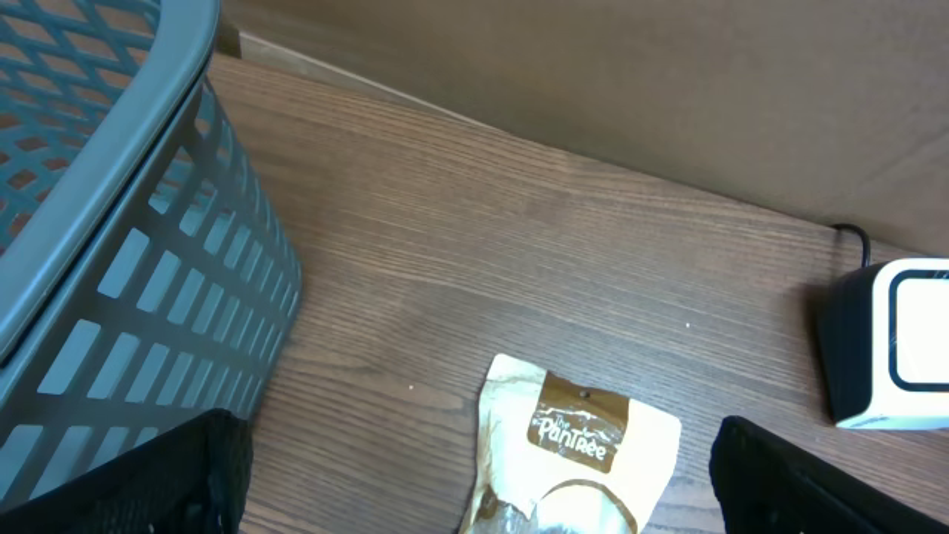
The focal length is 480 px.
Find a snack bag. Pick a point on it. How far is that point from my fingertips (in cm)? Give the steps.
Where the fingertips would meet: at (471, 438), depth ≈ 9.5 cm
Snack bag: at (571, 460), depth ≈ 35.2 cm
Ahead = object depth − fingertip depth = 35.2 − 9.5 = 25.7 cm
Right of the fingertips ≈ 7.1 cm
Down from the fingertips ≈ 10.7 cm
Total distance = √(ahead² + right² + down²) = √(25.7² + 7.1² + 10.7²) = 28.7 cm
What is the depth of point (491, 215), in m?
0.447
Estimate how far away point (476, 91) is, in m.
0.465
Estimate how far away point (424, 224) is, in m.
0.443
